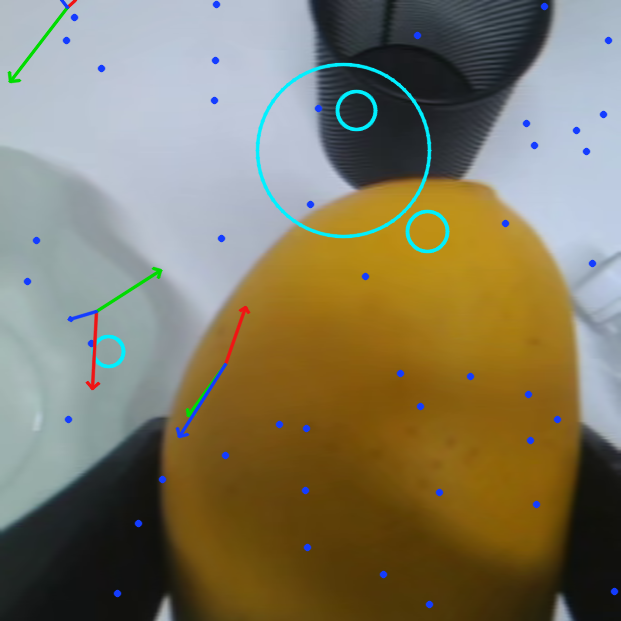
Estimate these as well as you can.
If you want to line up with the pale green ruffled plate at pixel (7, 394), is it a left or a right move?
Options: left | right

left

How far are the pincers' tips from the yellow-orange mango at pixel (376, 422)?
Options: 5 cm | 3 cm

5 cm

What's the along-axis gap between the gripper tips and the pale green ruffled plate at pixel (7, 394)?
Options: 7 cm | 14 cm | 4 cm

14 cm

